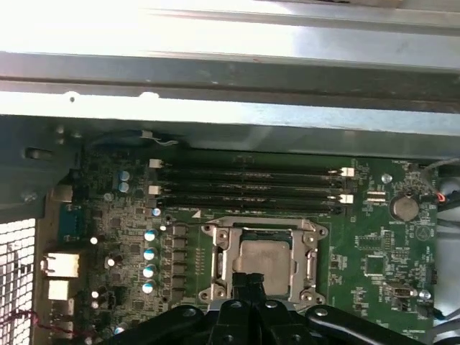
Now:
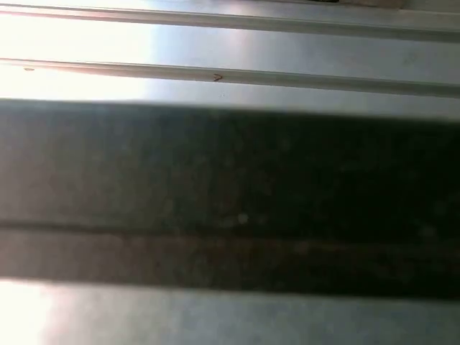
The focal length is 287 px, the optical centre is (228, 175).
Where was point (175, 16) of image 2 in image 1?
[222, 14]
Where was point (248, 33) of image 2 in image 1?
[279, 27]
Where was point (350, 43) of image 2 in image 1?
[357, 35]
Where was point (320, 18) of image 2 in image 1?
[334, 15]
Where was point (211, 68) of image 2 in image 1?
[251, 55]
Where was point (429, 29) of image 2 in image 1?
[417, 24]
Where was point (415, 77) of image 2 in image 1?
[406, 62]
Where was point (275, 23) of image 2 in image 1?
[300, 19]
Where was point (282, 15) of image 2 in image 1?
[305, 13]
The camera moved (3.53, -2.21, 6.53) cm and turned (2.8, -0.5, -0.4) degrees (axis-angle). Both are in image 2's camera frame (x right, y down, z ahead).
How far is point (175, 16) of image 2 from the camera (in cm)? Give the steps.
Same point in image 1: (222, 14)
Lens distortion: small
Corrected for the turn = (222, 14) rotated by (-2.8, 0.5, 0.4) degrees = (226, 32)
Disparity in x = 226 - 175 = 51 px
Pixels from centre = 226 - 228 = -2 px
Depth = (focal length * move right - pixels from centre * move ahead) / disparity = (287 * 3.53 - (-2) * 6.53) / 51 = (1013.11 - (-13.06)) / 51 = 1026.17 / 51 = 20.1 cm
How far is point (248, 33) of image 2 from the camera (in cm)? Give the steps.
Same point in image 1: (279, 27)
Lens distortion: small
Corrected for the turn = (279, 27) rotated by (-2.8, 0.5, 0.4) degrees = (281, 44)
Disparity in x = 281 - 248 = 33 px
Pixels from centre = 281 - 228 = 53 px
Depth = (focal length * move right - pixels from centre * move ahead) / disparity = (287 * 3.53 - 53 * 6.53) / 33 = (1013.11 - 346.09) / 33 = 667.02 / 33 = 20.2 cm
